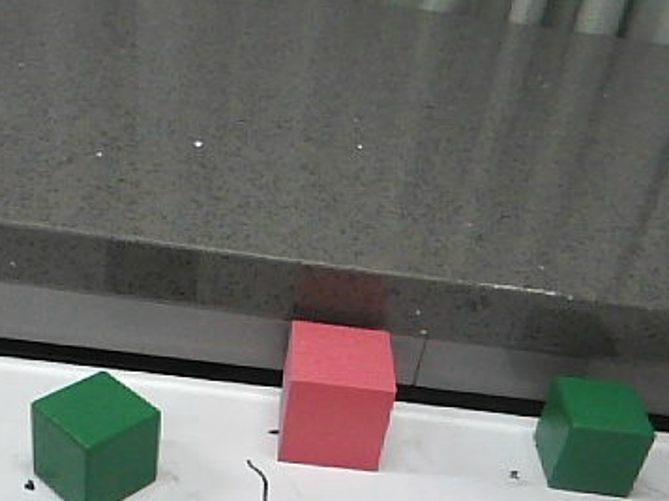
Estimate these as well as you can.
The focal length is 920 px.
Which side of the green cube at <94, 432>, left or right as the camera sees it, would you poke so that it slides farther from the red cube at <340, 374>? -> right
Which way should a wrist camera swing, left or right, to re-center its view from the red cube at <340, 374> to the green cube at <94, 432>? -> left
